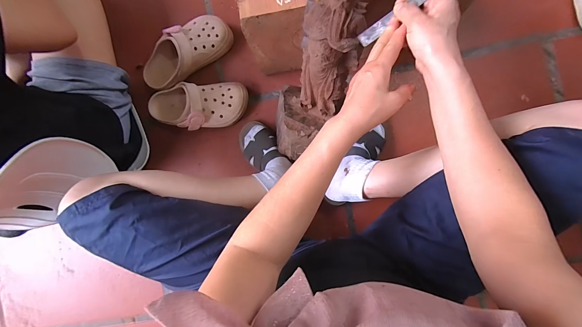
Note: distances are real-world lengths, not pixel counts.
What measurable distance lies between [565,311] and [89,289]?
3.177ft

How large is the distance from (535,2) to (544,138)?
20.34 inches

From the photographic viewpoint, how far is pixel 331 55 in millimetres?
409

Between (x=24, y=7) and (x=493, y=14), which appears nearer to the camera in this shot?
(x=24, y=7)

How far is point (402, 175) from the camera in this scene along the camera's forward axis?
18.09 inches

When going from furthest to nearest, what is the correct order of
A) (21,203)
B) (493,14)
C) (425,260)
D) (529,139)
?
(493,14) → (21,203) → (425,260) → (529,139)

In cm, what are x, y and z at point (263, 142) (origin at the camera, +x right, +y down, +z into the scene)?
(-6.5, -4.9, 61.9)

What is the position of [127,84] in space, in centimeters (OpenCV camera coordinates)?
(-42.4, -20.6, 68.0)

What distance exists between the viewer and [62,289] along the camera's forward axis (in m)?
0.745

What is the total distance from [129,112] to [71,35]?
0.228 meters

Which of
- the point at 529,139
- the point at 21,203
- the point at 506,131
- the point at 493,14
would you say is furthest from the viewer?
the point at 493,14

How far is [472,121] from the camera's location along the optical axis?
0.980ft

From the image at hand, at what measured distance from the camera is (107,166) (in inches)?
21.88

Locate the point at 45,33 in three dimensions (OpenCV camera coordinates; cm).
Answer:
(-40.1, -21.3, 42.9)

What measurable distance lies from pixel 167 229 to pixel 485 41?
80.7 cm

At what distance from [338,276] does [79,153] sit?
51.2cm

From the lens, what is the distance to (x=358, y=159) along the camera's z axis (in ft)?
1.786

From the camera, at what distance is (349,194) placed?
21.02 inches

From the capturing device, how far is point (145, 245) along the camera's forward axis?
1.302 ft

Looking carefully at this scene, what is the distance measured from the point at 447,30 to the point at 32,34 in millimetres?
599

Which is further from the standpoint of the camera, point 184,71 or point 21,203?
point 184,71

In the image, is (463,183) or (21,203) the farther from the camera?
(21,203)

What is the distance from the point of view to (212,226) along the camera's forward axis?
1.418 ft
